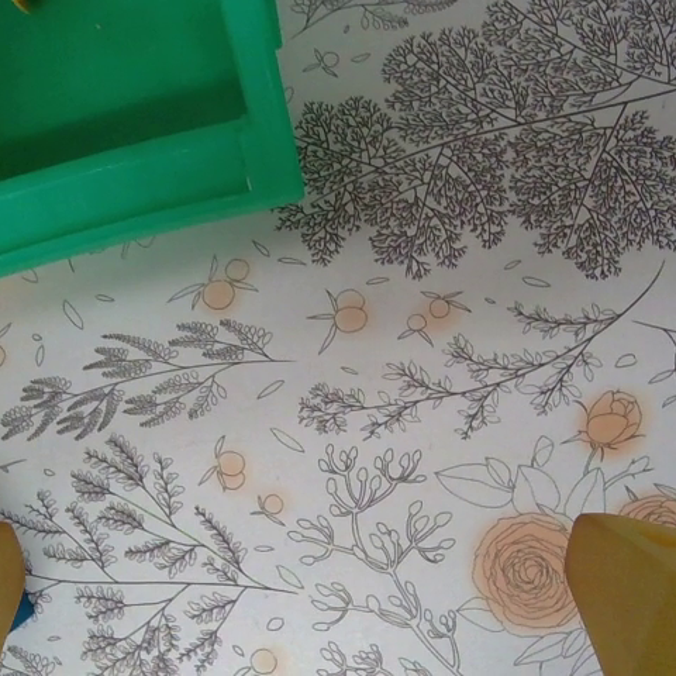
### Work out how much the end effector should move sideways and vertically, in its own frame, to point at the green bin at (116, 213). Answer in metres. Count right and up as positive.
[-0.052, 0.036]

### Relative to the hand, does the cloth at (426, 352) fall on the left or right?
right

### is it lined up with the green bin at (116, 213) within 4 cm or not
no

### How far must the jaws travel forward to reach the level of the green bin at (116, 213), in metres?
0.096

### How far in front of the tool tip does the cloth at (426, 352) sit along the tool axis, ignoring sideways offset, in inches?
3.9

